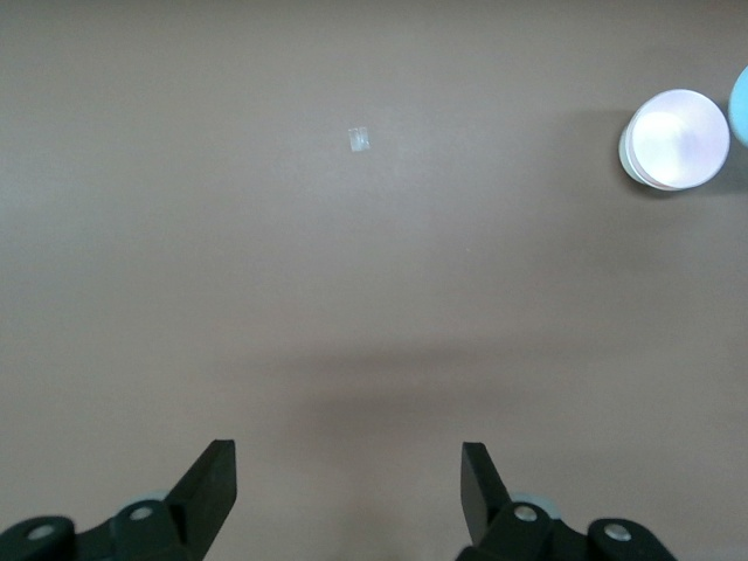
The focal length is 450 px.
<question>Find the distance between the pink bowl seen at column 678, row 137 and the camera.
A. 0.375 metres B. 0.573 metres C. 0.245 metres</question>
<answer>B</answer>
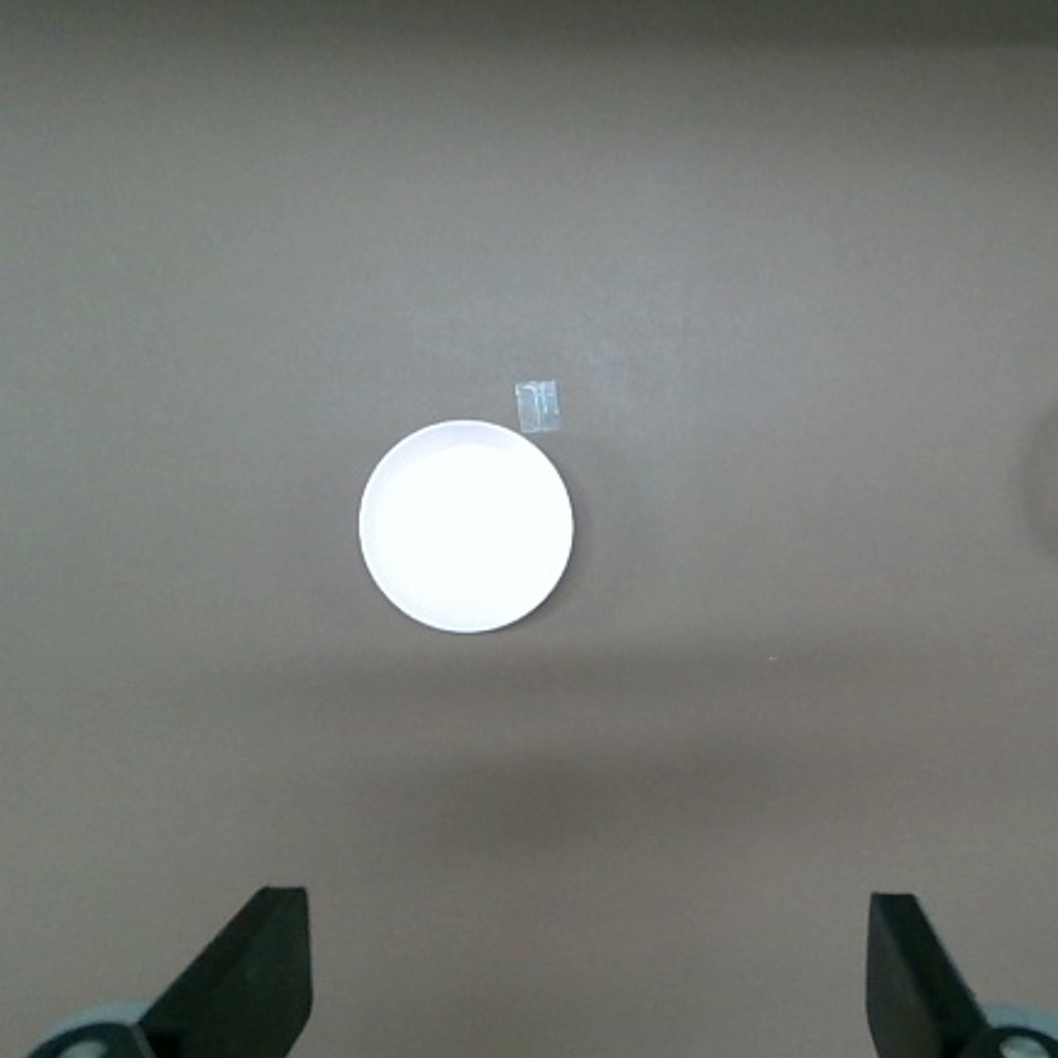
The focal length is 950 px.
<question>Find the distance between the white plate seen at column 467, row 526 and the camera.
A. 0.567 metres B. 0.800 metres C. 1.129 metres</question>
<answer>A</answer>
